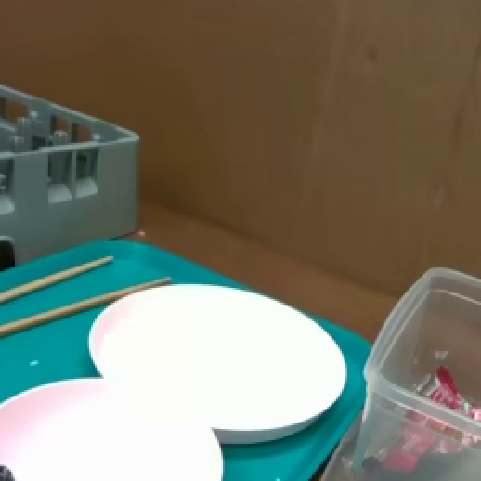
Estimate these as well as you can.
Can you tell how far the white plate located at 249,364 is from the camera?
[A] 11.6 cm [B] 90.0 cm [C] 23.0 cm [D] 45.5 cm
D
